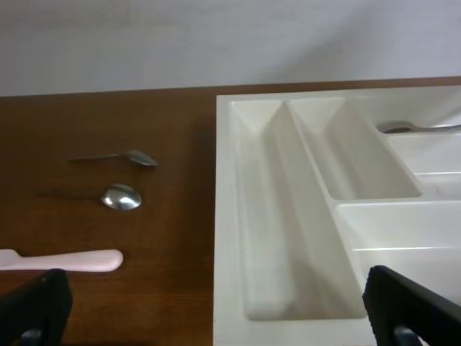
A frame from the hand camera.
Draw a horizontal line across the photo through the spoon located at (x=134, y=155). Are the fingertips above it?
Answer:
No.
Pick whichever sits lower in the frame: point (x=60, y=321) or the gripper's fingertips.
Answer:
Point (x=60, y=321) is lower in the frame.
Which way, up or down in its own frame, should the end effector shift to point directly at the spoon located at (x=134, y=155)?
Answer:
Go down.
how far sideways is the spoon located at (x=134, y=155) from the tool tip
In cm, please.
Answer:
Close to 10.8 centimeters to the left.
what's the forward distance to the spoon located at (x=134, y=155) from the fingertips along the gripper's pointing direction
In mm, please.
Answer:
Still 294 millimeters.
